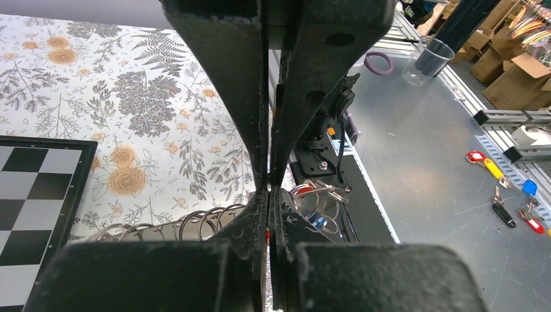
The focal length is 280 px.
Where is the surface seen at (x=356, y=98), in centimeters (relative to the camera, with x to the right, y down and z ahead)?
(17.1, -13.0, 60.1)

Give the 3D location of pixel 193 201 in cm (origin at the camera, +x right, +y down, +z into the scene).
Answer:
(-11.1, 5.7, 37.5)

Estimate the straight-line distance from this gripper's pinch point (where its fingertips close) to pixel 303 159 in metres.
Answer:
0.308

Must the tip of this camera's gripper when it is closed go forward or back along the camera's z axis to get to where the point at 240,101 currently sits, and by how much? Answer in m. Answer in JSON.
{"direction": "back", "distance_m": 0.049}

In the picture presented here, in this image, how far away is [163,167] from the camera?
394mm

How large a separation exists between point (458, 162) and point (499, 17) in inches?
127.19

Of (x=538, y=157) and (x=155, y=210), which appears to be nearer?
(x=155, y=210)

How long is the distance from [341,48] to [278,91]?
0.036 m

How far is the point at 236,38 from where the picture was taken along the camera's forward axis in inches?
2.65

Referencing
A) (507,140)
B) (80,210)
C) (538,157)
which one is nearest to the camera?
(80,210)

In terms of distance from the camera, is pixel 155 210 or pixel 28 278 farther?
pixel 155 210

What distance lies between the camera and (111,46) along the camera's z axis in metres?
0.513

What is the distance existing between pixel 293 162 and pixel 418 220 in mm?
221

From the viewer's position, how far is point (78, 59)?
0.474 metres

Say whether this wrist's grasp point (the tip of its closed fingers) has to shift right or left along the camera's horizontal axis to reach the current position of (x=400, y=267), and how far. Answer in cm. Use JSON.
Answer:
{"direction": "right", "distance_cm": 1.6}

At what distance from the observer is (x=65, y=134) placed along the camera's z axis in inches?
15.18

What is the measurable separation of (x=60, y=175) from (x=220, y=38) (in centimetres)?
36.3

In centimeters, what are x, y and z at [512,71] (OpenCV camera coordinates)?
(195.9, -72.3, 229.2)

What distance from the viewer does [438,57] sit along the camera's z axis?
64.6cm

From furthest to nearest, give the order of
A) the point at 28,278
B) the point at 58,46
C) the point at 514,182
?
the point at 514,182 > the point at 58,46 > the point at 28,278

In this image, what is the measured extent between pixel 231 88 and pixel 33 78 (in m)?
0.504

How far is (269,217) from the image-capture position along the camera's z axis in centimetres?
10.1

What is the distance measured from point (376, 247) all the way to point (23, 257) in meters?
0.367

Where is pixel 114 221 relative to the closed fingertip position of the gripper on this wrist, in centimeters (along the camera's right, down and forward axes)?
(-19.3, 5.7, 18.5)

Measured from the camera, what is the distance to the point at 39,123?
38.5cm

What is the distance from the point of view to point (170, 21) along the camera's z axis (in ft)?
0.203

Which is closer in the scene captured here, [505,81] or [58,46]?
[58,46]
